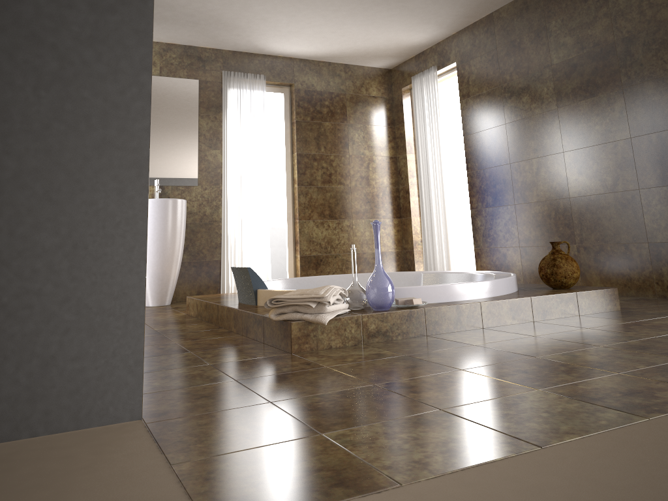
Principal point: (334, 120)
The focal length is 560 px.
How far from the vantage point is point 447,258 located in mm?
5534

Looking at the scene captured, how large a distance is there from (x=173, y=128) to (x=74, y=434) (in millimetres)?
4278

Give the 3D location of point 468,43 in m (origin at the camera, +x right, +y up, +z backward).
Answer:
(1.32, 0.76, -5.55)

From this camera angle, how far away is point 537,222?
463cm

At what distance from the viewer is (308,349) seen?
233 centimetres

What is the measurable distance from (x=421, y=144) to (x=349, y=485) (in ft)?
17.0

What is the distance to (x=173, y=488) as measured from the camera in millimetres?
1024

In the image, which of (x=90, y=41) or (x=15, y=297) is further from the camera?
(x=90, y=41)

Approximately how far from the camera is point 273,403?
1558 millimetres

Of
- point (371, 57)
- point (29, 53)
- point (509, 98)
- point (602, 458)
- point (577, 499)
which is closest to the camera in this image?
point (577, 499)

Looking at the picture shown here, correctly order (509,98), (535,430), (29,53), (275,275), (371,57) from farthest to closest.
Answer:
(275,275), (371,57), (509,98), (29,53), (535,430)

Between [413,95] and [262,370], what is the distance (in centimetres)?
458

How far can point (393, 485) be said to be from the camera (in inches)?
38.9

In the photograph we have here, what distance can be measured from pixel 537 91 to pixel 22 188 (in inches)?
162

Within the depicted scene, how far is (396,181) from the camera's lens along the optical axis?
21.3 feet

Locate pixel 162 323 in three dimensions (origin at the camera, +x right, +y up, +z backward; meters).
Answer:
(-1.09, -1.28, -3.56)

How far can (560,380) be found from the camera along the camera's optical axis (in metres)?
1.66

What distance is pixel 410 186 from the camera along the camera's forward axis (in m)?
6.33

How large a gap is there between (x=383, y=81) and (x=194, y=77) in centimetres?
226

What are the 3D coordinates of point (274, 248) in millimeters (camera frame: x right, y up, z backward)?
(-875, -1897, -8352)

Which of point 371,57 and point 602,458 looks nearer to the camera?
point 602,458

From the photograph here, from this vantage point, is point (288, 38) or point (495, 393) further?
point (288, 38)

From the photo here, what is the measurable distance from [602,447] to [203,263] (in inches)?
182
